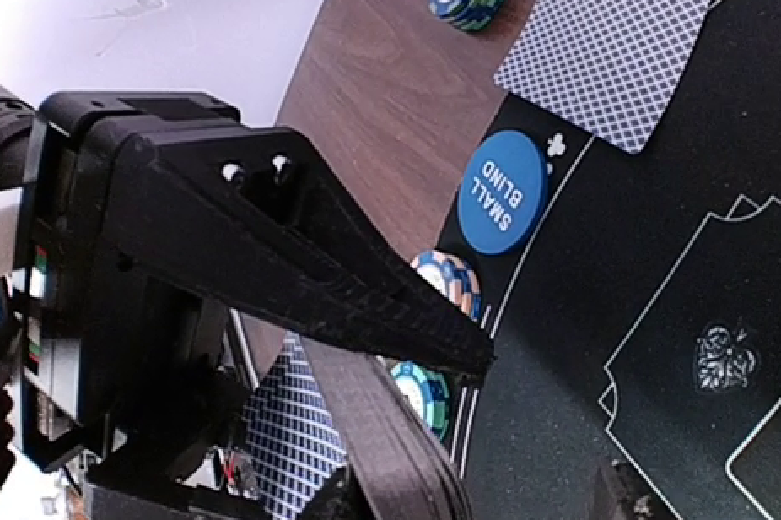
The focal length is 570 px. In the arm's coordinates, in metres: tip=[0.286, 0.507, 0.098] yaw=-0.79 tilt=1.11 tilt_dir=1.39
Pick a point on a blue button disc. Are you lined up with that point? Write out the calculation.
Blue button disc: pixel (503, 189)
Going straight down, the gripper lands at: (700, 453)
Gap right in the image ≈ -0.067 m
Gap up in the image ≈ 0.100 m
Image right, in the arm's axes = (cos(yaw), sin(yaw)) = (cos(-0.79), sin(-0.79)) = (0.704, -0.710)
Image up, in the arm's axes = (-sin(yaw), cos(yaw)) = (0.710, 0.704)
Move = gap right * image right + gap up * image up = -0.067 * (0.704, -0.710) + 0.100 * (0.710, 0.704) = (0.024, 0.118) m
New position = tip + move = (0.286, 0.507) + (0.024, 0.118) = (0.310, 0.625) m
Length of the move = sqrt(0.024^2 + 0.118^2) = 0.120 m
Lined up (within 0.02 m)? 0.120 >= 0.02, so no
